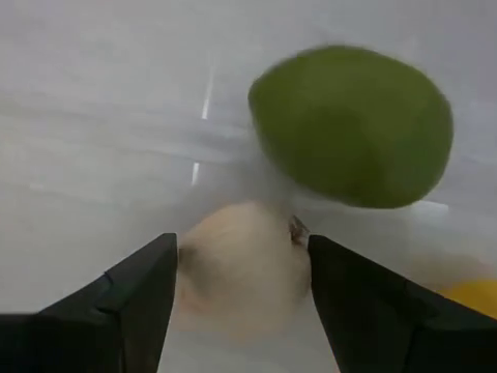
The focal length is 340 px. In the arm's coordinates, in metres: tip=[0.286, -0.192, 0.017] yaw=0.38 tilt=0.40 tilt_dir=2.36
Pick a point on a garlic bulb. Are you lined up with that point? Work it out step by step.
Garlic bulb: pixel (242, 271)
Spot straight below the gripper: (246, 245)
Offset right in the picture ~ -0.001 m
Offset up in the picture ~ -0.008 m
Picture right, in the arm's axes = (cos(yaw), sin(yaw)) = (cos(0.38), sin(0.38)) = (0.929, 0.371)
Picture up, in the arm's axes = (-sin(yaw), cos(yaw)) = (-0.371, 0.929)
Move = offset right * picture right + offset up * picture up = -0.001 * (0.929, 0.371) + (-0.008) * (-0.371, 0.929) = (0.002, -0.008) m
New position = tip + move = (0.286, -0.192) + (0.002, -0.008) = (0.288, -0.200) m
Length of the move = sqrt(0.002**2 + (-0.008)**2) = 0.008 m
Lined up (within 0.02 m)? 0.008 < 0.02, so yes
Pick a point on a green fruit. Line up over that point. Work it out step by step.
Green fruit: pixel (352, 123)
Spot straight below the gripper: (246, 245)
Offset right in the picture ~ 0.029 m
Offset up in the picture ~ 0.036 m
Picture right, in the arm's axes = (cos(yaw), sin(yaw)) = (cos(0.38), sin(0.38)) = (0.929, 0.371)
Picture up, in the arm's axes = (-sin(yaw), cos(yaw)) = (-0.371, 0.929)
Move = offset right * picture right + offset up * picture up = 0.029 * (0.929, 0.371) + 0.036 * (-0.371, 0.929) = (0.014, 0.044) m
New position = tip + move = (0.286, -0.192) + (0.014, 0.044) = (0.300, -0.148) m
Length of the move = sqrt(0.014**2 + 0.044**2) = 0.046 m
Lined up before the move (within 0.02 m)? 0.046 >= 0.02, so no
